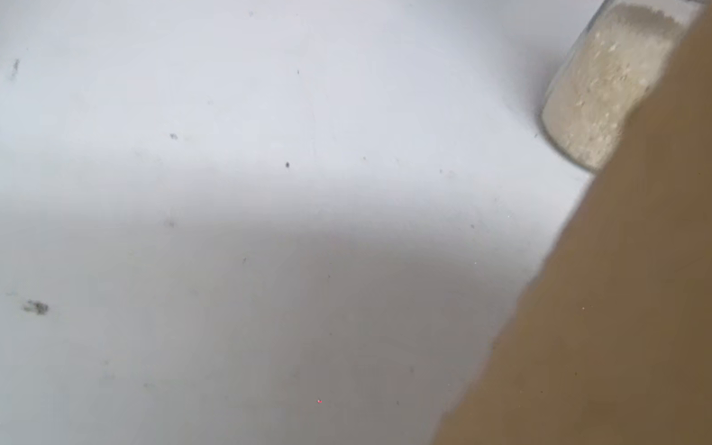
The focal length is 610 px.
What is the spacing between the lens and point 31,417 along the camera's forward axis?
0.149 metres

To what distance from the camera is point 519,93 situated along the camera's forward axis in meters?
0.318

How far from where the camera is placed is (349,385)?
178mm

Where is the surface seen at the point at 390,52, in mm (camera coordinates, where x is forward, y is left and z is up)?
(316, -17, 80)

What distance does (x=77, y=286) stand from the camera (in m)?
0.178

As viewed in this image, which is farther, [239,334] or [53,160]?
[53,160]

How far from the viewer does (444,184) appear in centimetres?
25.4

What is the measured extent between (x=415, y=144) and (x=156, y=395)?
0.152m

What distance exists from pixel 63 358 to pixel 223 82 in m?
0.139

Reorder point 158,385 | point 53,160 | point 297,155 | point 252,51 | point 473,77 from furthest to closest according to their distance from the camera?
point 473,77, point 252,51, point 297,155, point 53,160, point 158,385

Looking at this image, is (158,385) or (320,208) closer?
(158,385)

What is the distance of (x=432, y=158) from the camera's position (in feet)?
0.867

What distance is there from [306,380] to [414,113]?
146 mm

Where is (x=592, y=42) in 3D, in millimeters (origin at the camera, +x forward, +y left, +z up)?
(269, -100, 71)

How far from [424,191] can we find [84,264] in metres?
0.130

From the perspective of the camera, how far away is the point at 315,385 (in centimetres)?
17.6

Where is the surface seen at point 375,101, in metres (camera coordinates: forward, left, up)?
(0.282, -0.008, 0.051)

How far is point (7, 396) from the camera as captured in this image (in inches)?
5.94

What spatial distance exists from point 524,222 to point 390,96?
0.084m

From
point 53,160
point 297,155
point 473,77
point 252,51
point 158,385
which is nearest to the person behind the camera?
point 158,385

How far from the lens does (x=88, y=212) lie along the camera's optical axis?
0.651 ft

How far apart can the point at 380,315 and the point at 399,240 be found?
0.035 m
